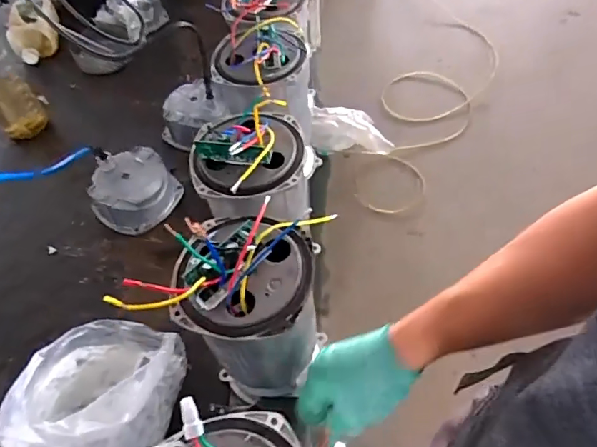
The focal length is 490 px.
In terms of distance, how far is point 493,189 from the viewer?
2185 millimetres

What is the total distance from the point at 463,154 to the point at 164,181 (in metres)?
1.607

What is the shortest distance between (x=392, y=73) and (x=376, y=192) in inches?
39.13

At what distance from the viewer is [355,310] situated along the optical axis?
164.9 cm

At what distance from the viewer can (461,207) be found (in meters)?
2.151

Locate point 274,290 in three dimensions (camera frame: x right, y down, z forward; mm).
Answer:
(-21, 61, 458)

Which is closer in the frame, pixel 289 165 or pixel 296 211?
pixel 289 165

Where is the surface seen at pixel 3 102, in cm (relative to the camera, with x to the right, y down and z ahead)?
(-56.4, -23.3, 92.8)

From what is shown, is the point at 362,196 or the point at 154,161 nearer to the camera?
the point at 154,161

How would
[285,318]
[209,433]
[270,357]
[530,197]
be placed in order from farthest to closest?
[530,197] > [270,357] > [285,318] > [209,433]

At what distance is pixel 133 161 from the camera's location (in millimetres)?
796

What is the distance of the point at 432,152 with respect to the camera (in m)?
2.012

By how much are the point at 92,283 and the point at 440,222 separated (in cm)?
165.0

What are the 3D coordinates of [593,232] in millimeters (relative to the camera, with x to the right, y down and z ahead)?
(250, 7, 414)

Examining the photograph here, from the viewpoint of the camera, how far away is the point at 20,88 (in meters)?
0.932

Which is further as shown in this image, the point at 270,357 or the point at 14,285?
the point at 14,285

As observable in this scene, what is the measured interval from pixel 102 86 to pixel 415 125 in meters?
1.351

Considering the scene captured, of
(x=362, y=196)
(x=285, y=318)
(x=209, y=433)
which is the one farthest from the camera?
(x=362, y=196)

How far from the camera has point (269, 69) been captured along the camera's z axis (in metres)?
0.649

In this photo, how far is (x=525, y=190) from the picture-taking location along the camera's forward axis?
2219mm

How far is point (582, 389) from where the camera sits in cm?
26.8

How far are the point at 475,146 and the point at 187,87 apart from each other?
1540 mm

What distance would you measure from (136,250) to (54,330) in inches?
6.23
